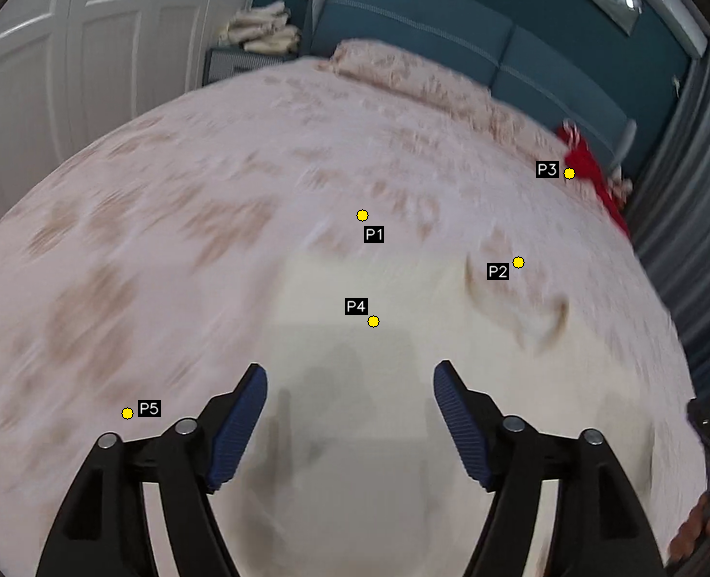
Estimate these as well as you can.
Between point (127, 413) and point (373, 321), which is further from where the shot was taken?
point (373, 321)

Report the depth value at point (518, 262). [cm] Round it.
41

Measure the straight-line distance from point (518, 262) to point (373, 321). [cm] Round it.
29

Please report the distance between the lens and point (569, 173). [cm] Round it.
100

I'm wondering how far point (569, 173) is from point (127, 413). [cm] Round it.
152

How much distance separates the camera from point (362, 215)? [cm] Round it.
34

